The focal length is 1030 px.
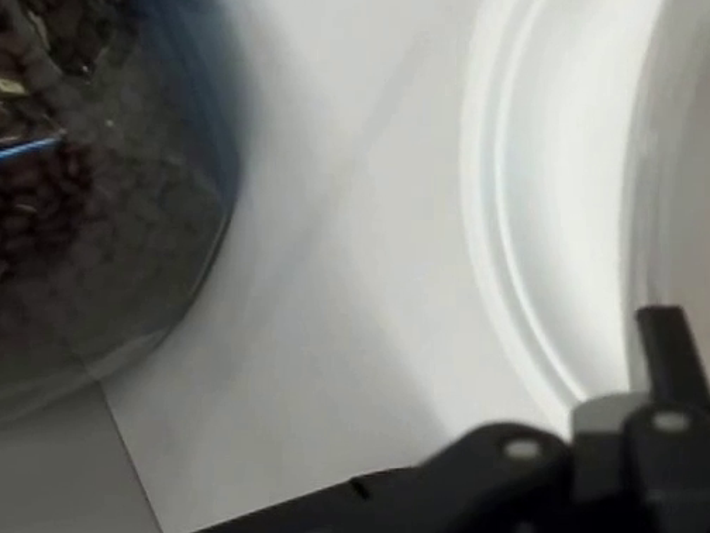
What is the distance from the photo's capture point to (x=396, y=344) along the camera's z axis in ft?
1.043

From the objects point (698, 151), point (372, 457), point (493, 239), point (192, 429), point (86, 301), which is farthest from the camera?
point (192, 429)

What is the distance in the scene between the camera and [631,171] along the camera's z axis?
0.228 metres

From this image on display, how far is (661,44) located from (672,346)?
93 mm

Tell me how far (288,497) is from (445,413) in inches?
4.00

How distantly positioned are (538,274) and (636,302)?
0.033 metres

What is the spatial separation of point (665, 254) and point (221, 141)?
0.210m

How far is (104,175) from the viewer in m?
0.336

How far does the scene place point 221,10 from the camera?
0.379 m

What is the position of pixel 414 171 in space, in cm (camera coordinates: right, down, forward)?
(1.8, -2.8, 30.2)

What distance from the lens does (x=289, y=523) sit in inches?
10.50

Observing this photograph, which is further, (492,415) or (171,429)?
(171,429)

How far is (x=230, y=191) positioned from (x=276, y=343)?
0.059 meters

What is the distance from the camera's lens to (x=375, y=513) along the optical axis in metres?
0.110

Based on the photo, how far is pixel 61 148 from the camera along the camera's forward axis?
0.321 metres

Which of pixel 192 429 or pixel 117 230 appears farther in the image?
pixel 192 429

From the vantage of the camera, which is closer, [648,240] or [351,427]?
[648,240]

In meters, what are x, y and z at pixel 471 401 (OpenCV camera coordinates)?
(0.033, 0.038, 0.292)

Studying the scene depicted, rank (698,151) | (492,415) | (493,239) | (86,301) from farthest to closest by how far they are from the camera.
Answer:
1. (86,301)
2. (492,415)
3. (493,239)
4. (698,151)

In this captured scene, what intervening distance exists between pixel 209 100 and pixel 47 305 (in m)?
0.093

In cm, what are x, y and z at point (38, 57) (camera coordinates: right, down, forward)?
(-9.1, -6.2, 32.7)

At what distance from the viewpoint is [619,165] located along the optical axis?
0.234m

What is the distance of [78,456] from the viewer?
479mm
